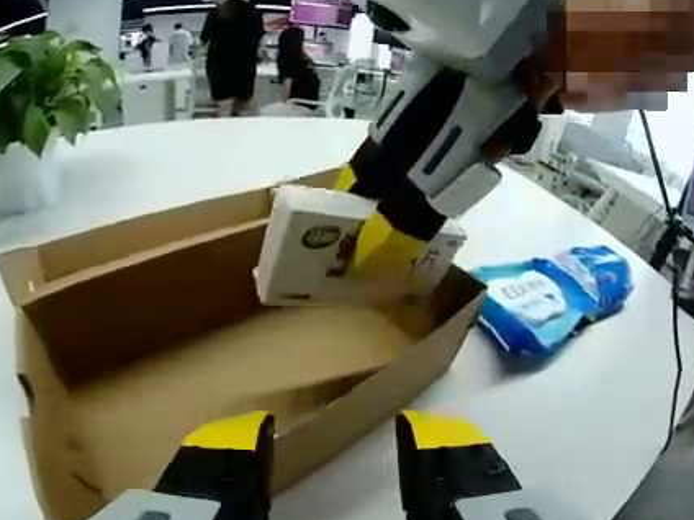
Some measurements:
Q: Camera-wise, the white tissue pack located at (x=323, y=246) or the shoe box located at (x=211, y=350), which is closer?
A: The white tissue pack.
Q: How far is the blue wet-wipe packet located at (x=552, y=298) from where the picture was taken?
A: Approximately 335 mm.
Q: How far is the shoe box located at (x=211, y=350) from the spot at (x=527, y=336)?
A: Approximately 271 mm.
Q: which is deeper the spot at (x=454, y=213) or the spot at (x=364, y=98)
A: The spot at (x=364, y=98).
